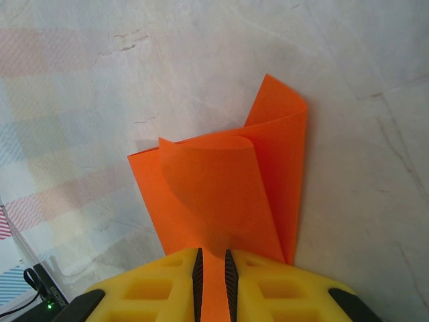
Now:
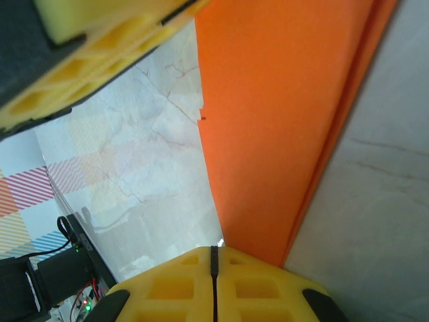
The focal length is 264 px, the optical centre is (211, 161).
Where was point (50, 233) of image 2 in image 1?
[7, 271]
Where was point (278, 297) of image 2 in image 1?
on the gripper
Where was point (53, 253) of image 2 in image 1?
[23, 310]
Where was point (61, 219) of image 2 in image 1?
[27, 270]
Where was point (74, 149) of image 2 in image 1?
[57, 234]
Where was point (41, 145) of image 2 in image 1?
[2, 192]
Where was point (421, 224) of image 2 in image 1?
out of view
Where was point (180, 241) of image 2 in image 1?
out of view
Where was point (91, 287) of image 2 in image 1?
out of view
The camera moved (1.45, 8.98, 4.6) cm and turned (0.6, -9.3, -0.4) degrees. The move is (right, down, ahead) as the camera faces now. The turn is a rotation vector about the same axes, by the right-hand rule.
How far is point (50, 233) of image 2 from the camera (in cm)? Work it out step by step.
Match in image 1: (7, 271)
Lens distortion: small
Corrected for the turn = (7, 271) rotated by (-0.6, 9.3, 0.4) degrees = (67, 262)
Parallax in y = 262 - 233 = 29 px
Pixels from centre = 262 - 161 = 101 px
Depth = (focal length * move down - pixels from centre * move ahead) / parallax = (264 * 8.98 - 101 * 4.6) / 29 = (2370.72 - 464.6) / 29 = 1906.12 / 29 = 65.7 cm
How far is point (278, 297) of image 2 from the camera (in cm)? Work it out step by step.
Match in image 1: it moves with the camera, so can't triangulate
Depth by eye ~ 6.1 cm
